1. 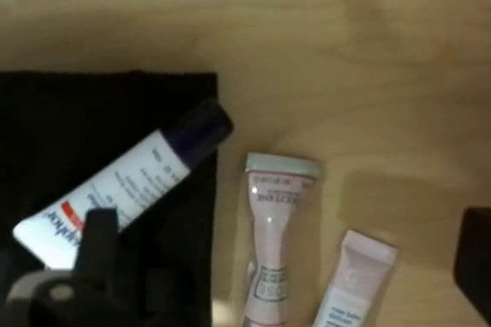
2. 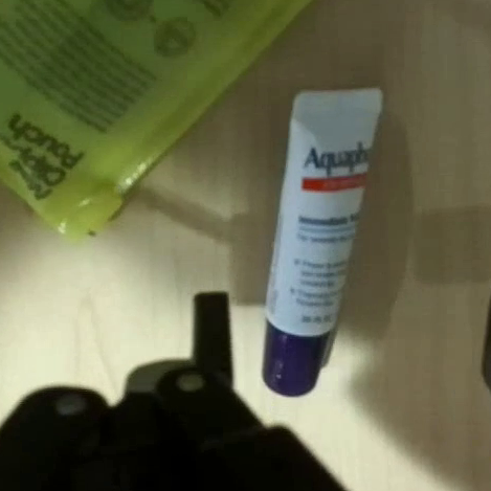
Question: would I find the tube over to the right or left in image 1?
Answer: left

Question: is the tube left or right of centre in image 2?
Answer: right

